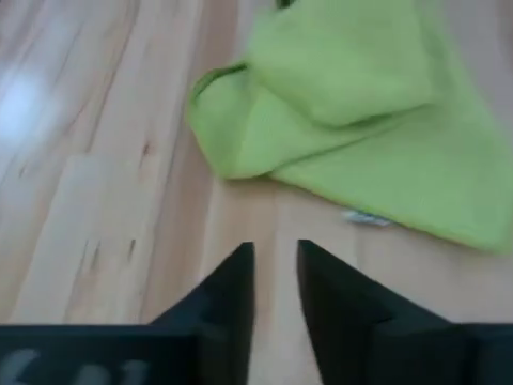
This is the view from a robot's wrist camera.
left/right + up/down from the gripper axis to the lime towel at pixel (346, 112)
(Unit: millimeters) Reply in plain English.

To center the lime towel at pixel (346, 112) on the tool axis, the gripper moves 47 mm to the right and 33 mm up.

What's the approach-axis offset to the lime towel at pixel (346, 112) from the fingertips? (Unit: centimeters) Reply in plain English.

In the gripper's forward direction, the gap from the tips to the lime towel at pixel (346, 112) measures 9.8 cm.

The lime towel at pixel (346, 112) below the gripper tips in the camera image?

No.

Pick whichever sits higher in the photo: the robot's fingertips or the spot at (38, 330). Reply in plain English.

In the photo, the robot's fingertips appear higher than the spot at (38, 330).

